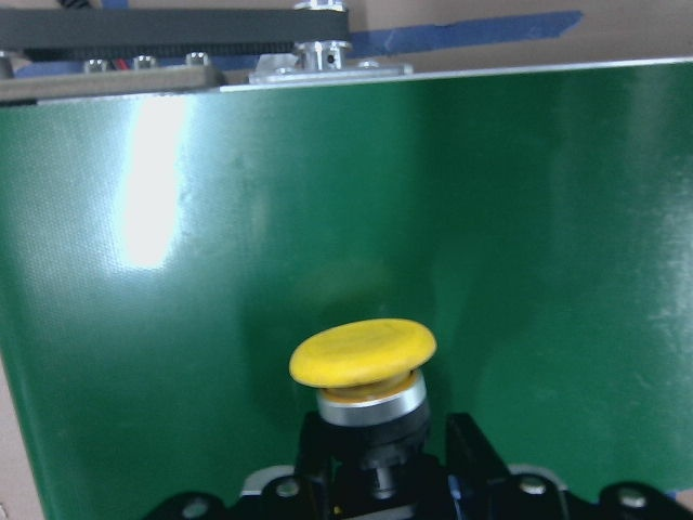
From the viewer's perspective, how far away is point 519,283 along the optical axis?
0.516 feet

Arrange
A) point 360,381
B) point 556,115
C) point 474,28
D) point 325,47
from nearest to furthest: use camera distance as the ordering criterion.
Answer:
point 360,381, point 556,115, point 325,47, point 474,28

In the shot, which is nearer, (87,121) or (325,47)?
(87,121)

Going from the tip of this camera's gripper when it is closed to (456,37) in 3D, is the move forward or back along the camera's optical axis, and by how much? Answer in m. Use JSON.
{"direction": "forward", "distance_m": 0.049}

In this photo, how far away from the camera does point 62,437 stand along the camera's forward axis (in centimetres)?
15.8

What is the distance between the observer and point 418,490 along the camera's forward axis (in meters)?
0.126

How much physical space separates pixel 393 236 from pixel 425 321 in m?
0.029

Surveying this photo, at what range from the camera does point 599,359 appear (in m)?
0.166

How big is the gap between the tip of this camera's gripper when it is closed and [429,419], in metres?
0.029

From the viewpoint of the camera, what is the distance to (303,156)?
14.3cm

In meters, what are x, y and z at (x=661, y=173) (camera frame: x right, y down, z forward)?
(0.096, -0.027, 0.155)

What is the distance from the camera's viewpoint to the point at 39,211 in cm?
14.1

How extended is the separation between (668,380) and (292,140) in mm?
150

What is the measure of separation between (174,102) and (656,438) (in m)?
0.191

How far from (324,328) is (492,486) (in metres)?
0.066

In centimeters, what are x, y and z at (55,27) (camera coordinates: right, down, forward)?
(-8.1, -6.5, 13.8)

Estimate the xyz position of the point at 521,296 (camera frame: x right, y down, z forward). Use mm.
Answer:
(54, 11, 158)

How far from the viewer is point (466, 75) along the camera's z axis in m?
0.142

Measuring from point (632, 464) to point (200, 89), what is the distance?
188mm

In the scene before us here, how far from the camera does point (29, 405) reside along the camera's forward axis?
0.156 metres

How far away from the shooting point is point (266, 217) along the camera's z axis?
0.480ft

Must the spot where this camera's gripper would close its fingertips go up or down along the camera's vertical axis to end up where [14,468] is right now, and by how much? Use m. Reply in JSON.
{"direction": "down", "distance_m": 0.043}

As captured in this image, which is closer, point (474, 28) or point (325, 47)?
point (325, 47)

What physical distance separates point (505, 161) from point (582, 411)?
0.292ft

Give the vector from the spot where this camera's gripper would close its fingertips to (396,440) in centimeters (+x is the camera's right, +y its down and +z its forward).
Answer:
(0.0, -1.2, -3.3)

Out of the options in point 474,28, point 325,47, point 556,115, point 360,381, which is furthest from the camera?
point 474,28

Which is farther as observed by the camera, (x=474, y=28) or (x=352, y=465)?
(x=474, y=28)
